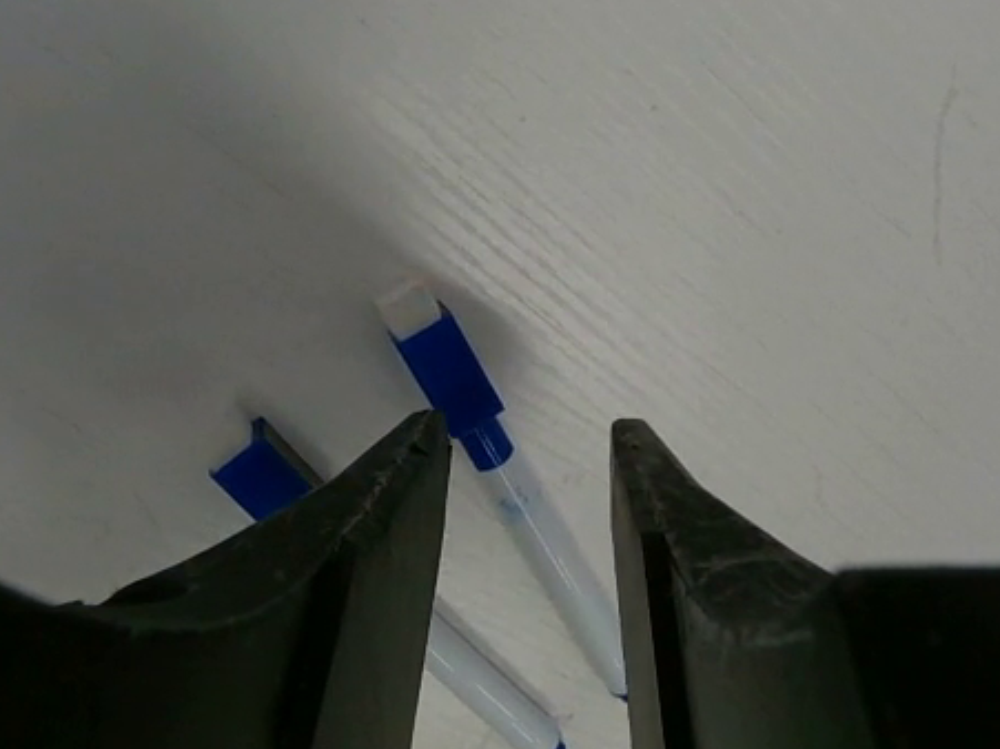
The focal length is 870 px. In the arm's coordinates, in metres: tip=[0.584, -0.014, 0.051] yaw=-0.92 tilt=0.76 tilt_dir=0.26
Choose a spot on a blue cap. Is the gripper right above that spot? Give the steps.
Blue cap: pixel (437, 353)
Going straight down, the gripper lands at: (492, 404)
Error right in the image ≈ -0.011 m
Error up in the image ≈ 0.011 m
Image right, in the arm's axes = (cos(yaw), sin(yaw)) = (cos(-0.92), sin(-0.92)) = (0.606, -0.796)
Image up, in the arm's axes = (-sin(yaw), cos(yaw)) = (0.796, 0.606)
Move = error right * image right + error up * image up = -0.011 * (0.606, -0.796) + 0.011 * (0.796, 0.606) = (0.002, 0.015) m
Goal = tip + move = (0.584, -0.014) + (0.002, 0.015) = (0.586, 0.001) m
Length of the move = sqrt(0.002^2 + 0.015^2) = 0.015 m
Lined up (within 0.02 m)? 0.015 < 0.02, so yes
